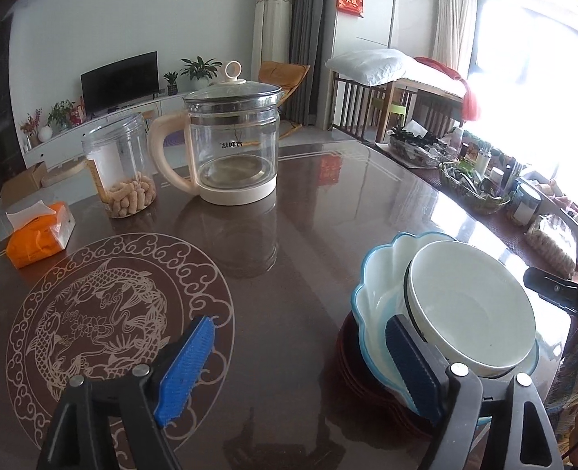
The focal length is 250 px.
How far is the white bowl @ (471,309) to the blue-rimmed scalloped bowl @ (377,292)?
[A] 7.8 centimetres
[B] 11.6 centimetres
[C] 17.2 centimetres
A
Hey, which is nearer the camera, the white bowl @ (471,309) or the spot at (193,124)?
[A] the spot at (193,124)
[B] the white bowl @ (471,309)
B
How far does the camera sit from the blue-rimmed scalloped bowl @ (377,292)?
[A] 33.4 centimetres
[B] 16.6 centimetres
B
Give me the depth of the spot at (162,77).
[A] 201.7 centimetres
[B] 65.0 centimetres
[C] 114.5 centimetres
A
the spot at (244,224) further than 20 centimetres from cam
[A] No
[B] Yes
B
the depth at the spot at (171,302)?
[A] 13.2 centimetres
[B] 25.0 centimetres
B
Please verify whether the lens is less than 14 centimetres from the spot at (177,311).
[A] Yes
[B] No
B
